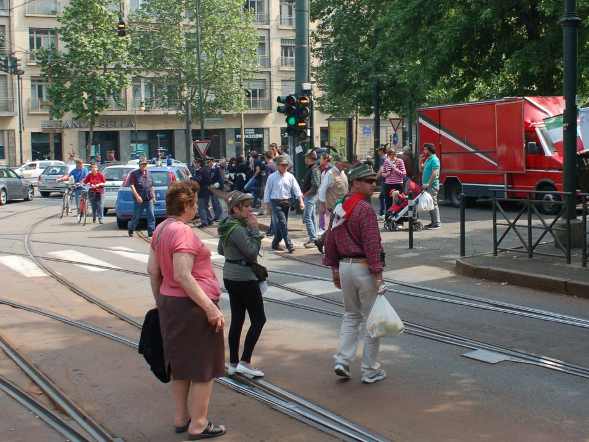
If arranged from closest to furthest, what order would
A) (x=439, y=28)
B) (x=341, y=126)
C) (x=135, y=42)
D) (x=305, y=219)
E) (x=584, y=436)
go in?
(x=584, y=436)
(x=305, y=219)
(x=439, y=28)
(x=341, y=126)
(x=135, y=42)

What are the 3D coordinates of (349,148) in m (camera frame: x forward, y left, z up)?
(40.78, -2.91, 3.82)

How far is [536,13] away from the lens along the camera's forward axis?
22175mm

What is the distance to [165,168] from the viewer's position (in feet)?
72.8

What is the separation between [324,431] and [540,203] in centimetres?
695

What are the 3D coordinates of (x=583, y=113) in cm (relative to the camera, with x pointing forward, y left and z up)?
(1365, -518, 193)

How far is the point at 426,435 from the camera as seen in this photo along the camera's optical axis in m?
5.19

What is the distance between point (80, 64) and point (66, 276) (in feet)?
111

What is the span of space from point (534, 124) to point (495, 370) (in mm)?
14008

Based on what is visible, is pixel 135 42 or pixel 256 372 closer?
pixel 256 372

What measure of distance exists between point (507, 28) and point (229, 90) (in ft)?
89.1

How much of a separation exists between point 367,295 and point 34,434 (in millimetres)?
2592

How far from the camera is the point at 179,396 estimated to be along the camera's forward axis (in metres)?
5.41

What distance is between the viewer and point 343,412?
18.7 feet

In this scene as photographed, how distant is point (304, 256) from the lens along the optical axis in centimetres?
1397

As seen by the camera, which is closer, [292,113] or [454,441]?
[454,441]

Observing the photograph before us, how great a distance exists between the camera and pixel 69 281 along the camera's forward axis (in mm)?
11809

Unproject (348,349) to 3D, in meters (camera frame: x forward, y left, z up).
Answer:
(6.39, -0.44, -1.04)

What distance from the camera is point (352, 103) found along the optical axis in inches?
1349

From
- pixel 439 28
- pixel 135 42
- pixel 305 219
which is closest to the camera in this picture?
pixel 305 219

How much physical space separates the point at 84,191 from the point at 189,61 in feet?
88.4

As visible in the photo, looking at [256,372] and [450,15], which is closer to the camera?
[256,372]

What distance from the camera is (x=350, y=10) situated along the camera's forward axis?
32.4 metres
